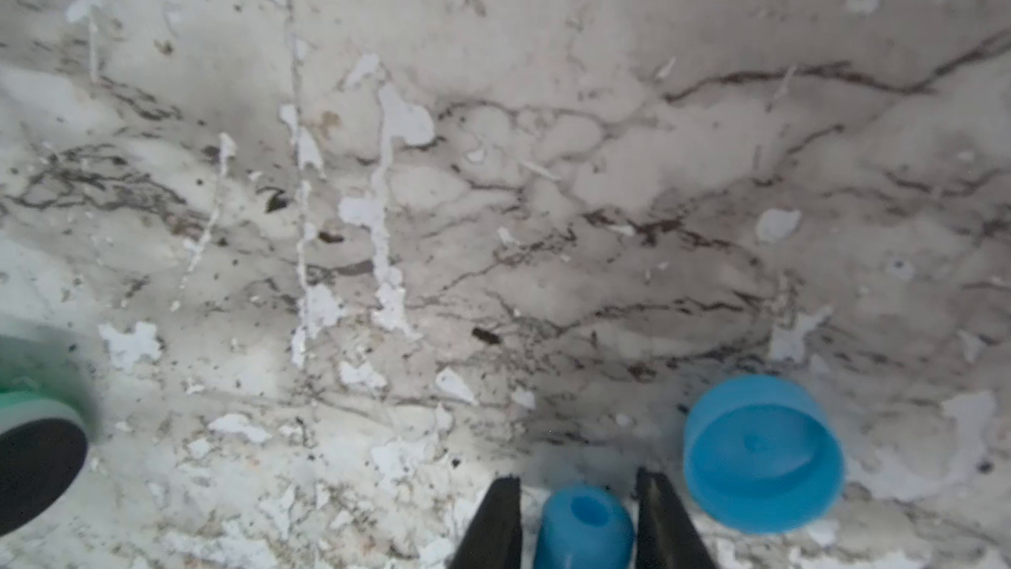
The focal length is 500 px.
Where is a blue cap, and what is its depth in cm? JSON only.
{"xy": [762, 446], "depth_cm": 9.1}
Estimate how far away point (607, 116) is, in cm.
7.9
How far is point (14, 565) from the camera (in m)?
0.137
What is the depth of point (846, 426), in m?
0.089
